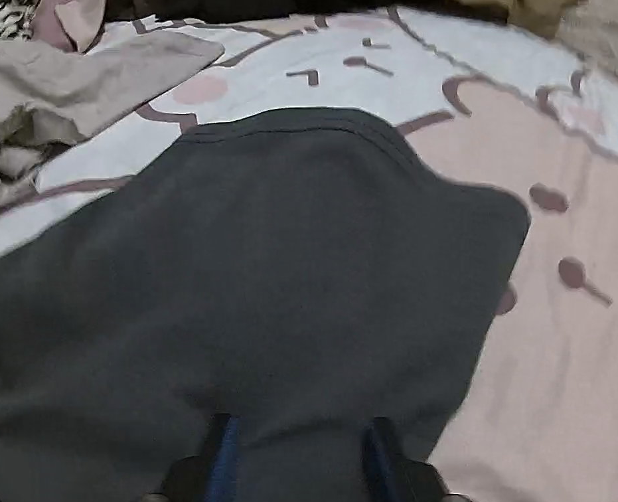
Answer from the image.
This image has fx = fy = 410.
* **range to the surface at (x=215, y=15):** 38.0 cm
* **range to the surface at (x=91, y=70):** 27.7 cm
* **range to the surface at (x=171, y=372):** 12.0 cm
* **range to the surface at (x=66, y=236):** 15.0 cm
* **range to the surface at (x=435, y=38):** 36.2 cm
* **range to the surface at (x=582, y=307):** 15.8 cm
